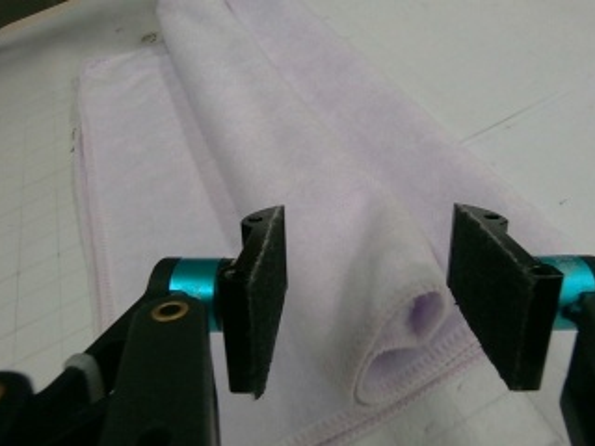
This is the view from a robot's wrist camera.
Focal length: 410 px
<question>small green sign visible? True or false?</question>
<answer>false</answer>
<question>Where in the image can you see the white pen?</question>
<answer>not in frame</answer>
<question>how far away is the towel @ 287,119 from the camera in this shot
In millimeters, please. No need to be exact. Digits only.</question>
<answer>226</answer>
